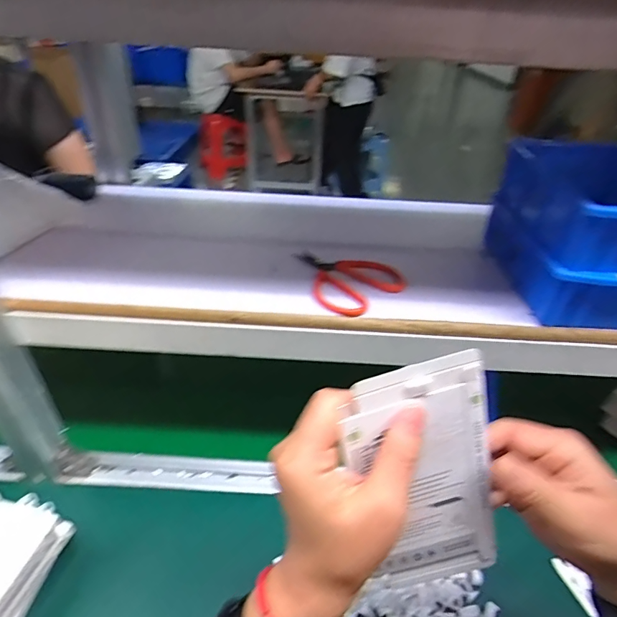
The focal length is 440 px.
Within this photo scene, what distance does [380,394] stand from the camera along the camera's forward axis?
9.71 inches

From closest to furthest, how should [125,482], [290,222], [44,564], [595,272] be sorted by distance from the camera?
[595,272] → [44,564] → [125,482] → [290,222]

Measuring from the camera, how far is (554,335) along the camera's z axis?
41.5 cm

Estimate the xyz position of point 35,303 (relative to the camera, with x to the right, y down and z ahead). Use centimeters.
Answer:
(-25.9, -0.4, 41.8)

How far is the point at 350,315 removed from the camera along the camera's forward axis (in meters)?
0.42

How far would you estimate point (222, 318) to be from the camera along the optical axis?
0.42 m

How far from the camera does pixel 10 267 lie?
44.7 cm

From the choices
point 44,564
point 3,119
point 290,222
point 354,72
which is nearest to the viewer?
point 44,564

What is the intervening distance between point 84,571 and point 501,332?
0.48m

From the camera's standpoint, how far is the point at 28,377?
44.8cm

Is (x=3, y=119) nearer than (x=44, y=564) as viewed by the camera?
No

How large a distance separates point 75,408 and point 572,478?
2.385 ft

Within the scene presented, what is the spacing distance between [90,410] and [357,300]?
0.55 m

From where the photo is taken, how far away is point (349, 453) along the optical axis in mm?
252

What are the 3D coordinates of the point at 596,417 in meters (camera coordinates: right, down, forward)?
(0.391, 0.149, 0.598)

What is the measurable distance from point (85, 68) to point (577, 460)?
683 millimetres

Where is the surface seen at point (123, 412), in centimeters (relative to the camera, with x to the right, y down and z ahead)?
(-31.5, 17.7, 74.7)

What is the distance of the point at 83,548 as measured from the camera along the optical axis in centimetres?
45.4

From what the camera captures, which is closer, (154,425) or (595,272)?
(595,272)

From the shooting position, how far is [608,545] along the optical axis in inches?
10.02

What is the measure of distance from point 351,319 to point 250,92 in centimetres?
260.1

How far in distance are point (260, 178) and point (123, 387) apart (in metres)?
2.23
